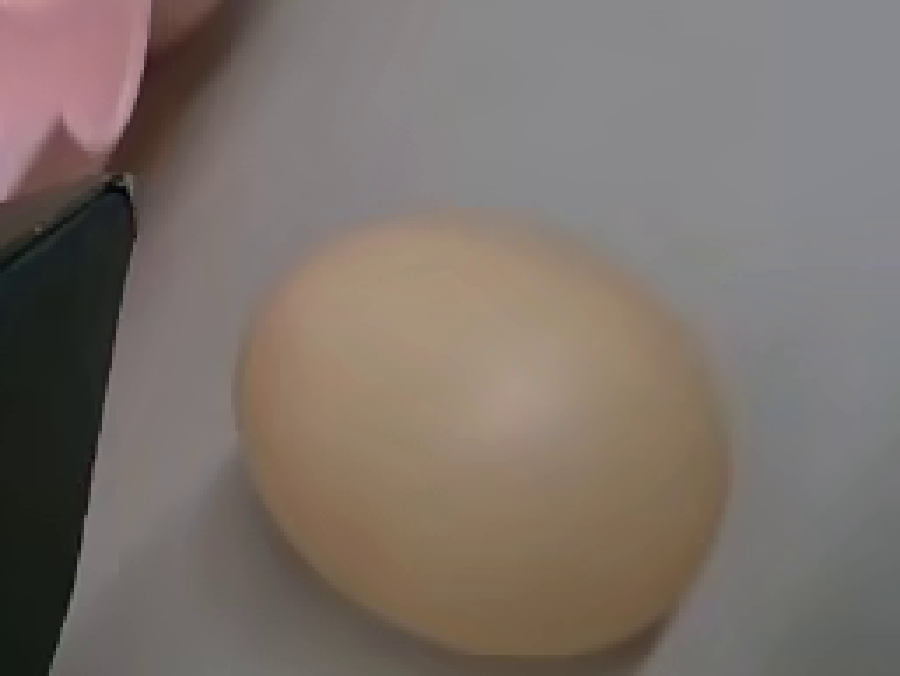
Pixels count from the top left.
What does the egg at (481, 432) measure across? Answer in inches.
I'd say 1.7 in.

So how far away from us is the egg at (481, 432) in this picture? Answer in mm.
Estimated at 114 mm.

